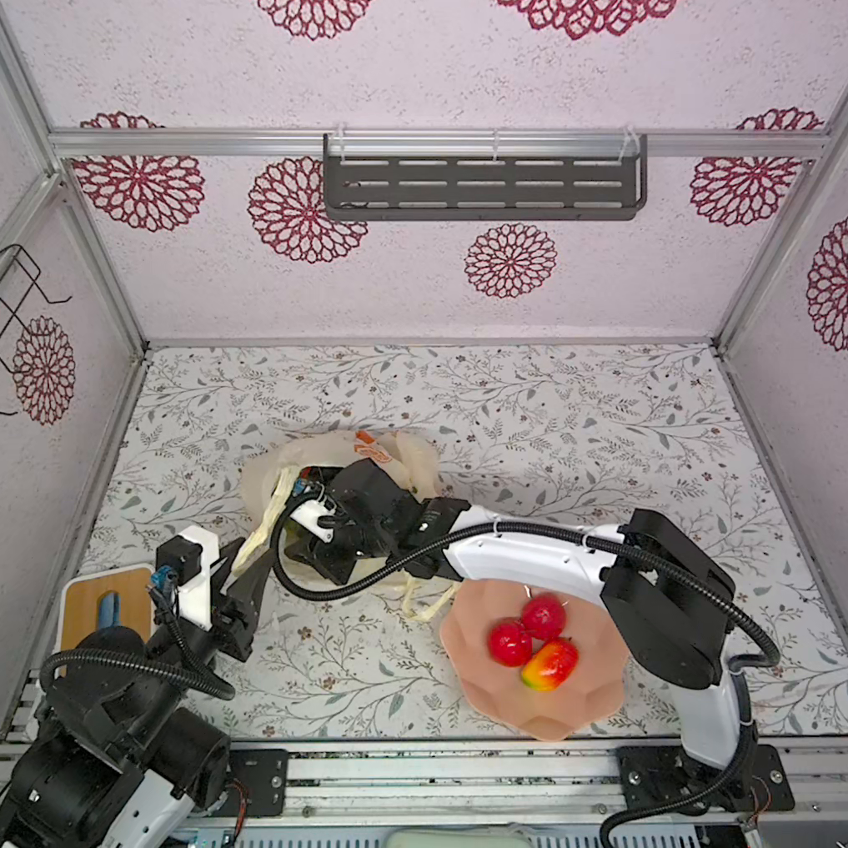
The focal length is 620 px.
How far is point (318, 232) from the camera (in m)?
1.093
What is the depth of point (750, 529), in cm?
98.6
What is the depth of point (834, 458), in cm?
98.4
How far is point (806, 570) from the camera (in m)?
0.945
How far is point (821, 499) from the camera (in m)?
1.022
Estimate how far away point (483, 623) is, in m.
0.853
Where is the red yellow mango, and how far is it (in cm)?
(552, 664), 80.3 cm
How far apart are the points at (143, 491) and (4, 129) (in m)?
0.565
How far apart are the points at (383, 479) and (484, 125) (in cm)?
58.9
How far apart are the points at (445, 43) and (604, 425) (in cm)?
66.6
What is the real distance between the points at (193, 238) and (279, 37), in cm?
38.0
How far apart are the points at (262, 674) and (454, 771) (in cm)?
28.2
